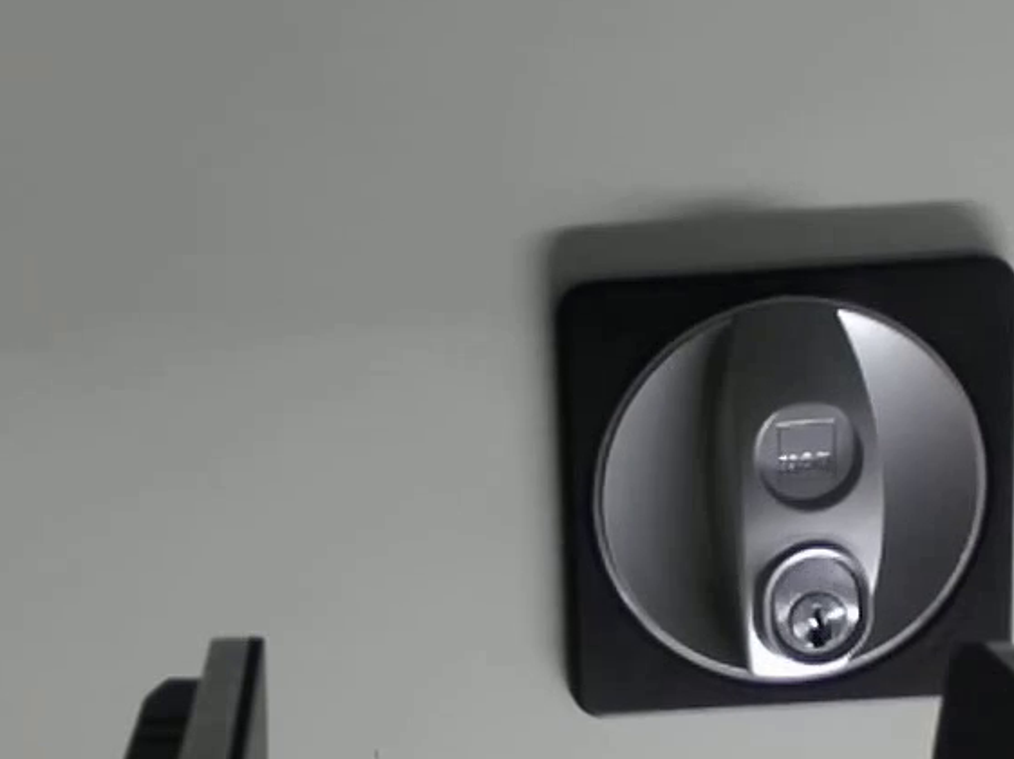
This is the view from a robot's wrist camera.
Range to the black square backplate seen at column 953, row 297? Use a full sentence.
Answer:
The black square backplate seen at column 953, row 297 has a depth from the camera of 0.233 m.
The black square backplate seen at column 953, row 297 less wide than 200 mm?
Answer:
Yes.
